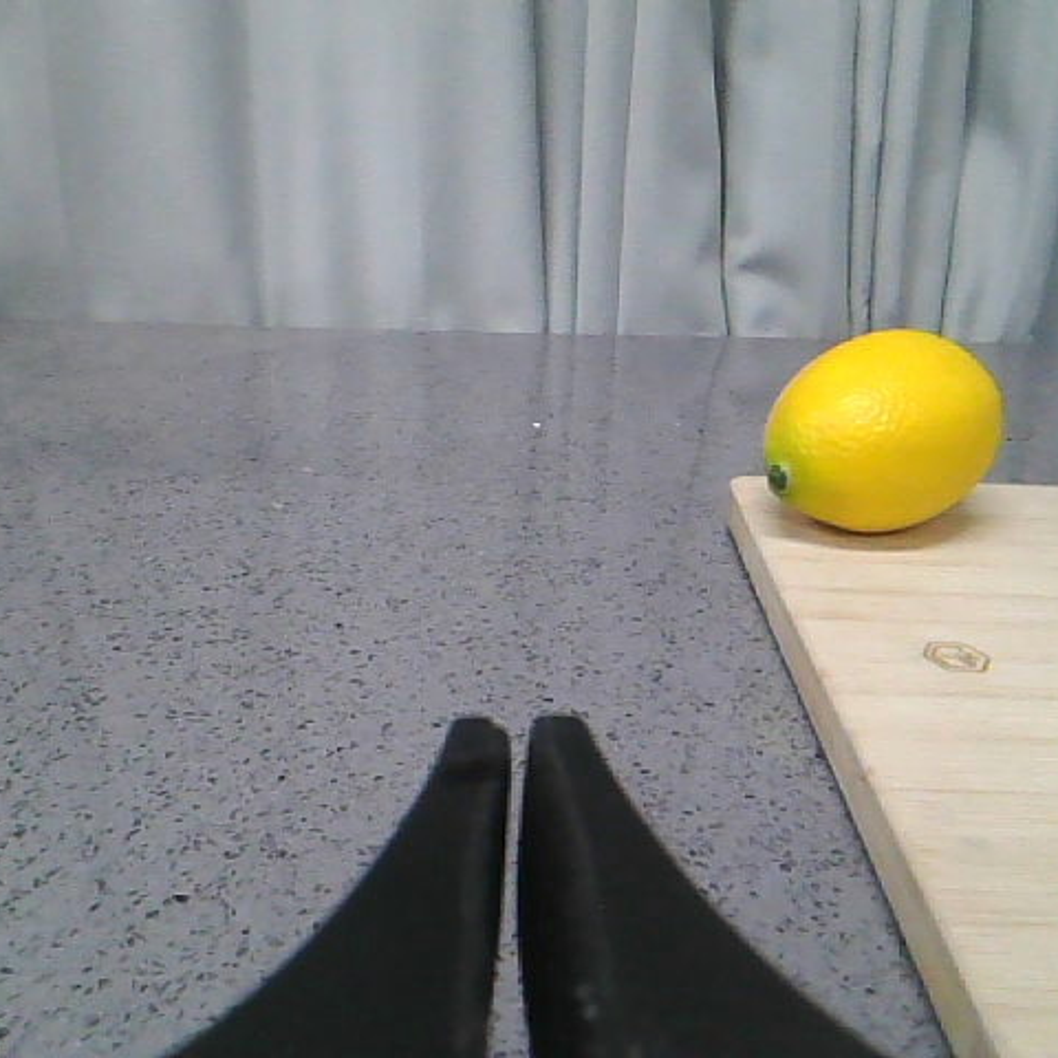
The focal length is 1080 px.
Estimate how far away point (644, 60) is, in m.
0.662
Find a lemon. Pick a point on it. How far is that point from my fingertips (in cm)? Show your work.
Where the fingertips would meet: at (515, 793), depth ≈ 11.6 cm
Lemon: at (882, 430), depth ≈ 34.7 cm
Ahead = object depth - fingertip depth = 34.7 - 11.6 = 23.1 cm
Right of the fingertips ≈ 11.6 cm
Down from the fingertips ≈ -5.0 cm
Total distance = sqrt(ahead^2 + right^2 + down^2) = sqrt(23.1^2 + 11.6^2 + (-5.0)^2) = 26.3 cm
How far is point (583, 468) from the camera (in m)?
0.491
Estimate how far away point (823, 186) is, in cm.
69.5
